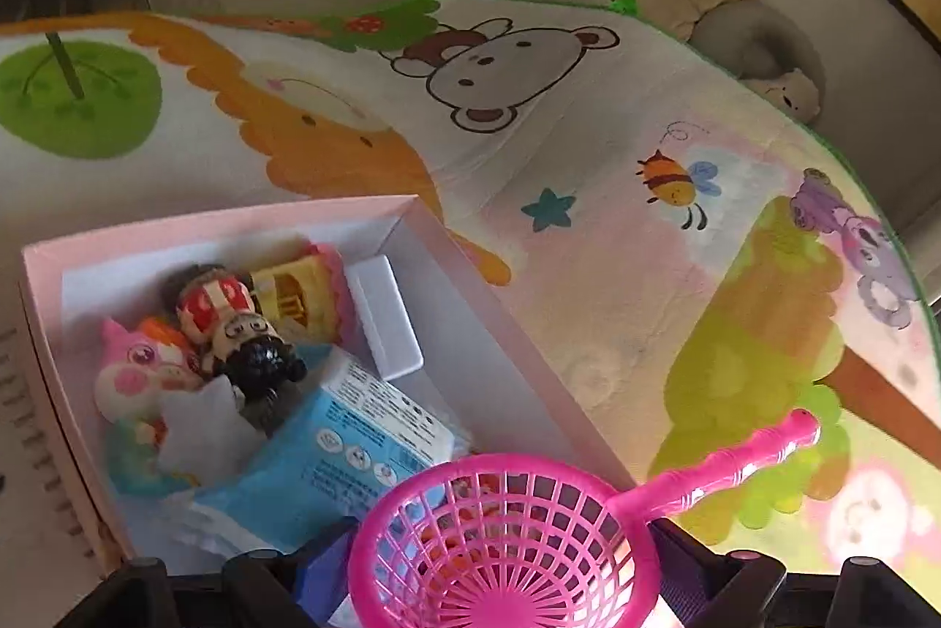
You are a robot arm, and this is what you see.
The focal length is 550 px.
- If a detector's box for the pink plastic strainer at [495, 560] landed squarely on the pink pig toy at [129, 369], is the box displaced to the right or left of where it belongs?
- left
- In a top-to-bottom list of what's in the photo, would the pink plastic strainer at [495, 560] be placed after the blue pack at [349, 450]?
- yes
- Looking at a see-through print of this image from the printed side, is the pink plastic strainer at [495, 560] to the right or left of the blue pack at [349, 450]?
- right
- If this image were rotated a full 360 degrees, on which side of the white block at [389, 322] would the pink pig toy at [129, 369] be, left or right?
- left
